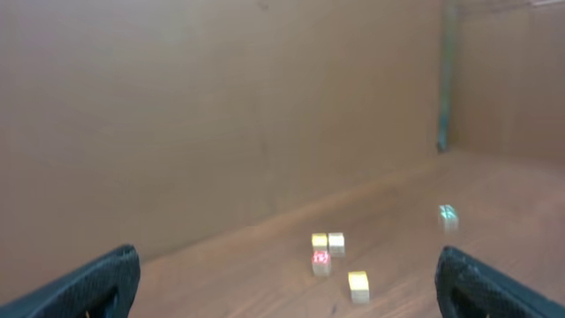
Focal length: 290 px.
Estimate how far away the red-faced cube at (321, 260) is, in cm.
53.2
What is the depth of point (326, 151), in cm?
82.5
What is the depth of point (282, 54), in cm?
70.3
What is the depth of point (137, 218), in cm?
63.8
